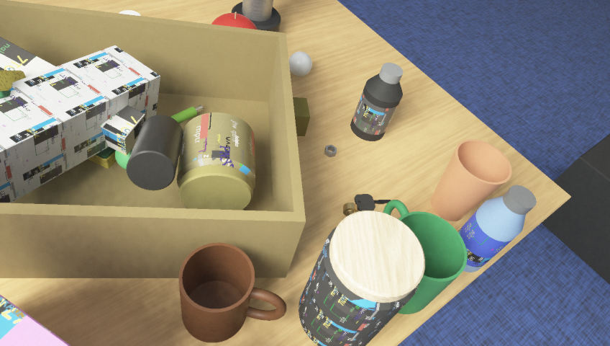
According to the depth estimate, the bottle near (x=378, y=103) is 23 inches from the camera.
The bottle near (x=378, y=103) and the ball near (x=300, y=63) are 6 inches apart.
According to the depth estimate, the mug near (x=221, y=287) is 18 inches from the camera.
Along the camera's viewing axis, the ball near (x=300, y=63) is 27 inches out.
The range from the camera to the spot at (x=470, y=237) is 20 inches.
